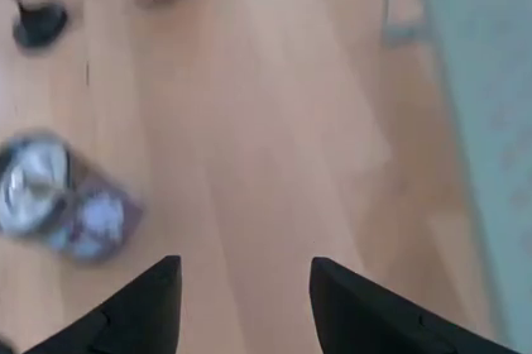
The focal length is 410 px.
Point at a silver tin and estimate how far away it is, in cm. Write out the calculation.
Pixel: (52, 202)
Edges: (25, 239), (87, 163)
Size in pixels = sqrt((87 - 25)**2 + (239 - 163)**2) = 98 px
True size ~ 6.4 cm
Distance = focal length * true size / size in pixels = 410 * 6.4 / 98 = 26.8 cm
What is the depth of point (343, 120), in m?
0.320
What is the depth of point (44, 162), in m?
0.273
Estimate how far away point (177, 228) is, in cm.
32.9
